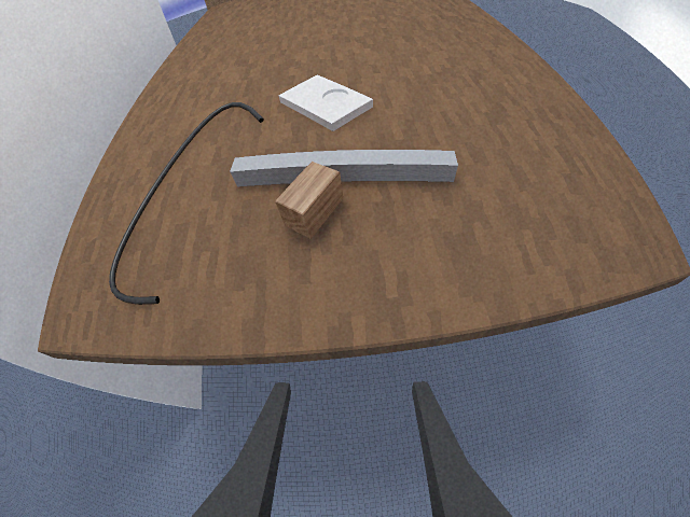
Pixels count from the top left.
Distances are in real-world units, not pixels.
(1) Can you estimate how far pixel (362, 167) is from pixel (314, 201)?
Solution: 61mm
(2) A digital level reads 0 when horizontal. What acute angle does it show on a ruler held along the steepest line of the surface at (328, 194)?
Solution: 89°
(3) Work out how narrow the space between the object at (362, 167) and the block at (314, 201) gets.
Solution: 7mm
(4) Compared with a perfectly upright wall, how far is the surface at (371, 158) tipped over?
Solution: 88°
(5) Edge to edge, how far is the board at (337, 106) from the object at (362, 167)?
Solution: 54mm
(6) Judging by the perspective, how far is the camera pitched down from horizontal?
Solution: 61°
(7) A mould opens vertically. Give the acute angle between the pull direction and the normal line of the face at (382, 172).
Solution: 90°
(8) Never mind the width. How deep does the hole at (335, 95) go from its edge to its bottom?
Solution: 5mm
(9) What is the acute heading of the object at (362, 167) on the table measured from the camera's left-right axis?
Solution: 3°
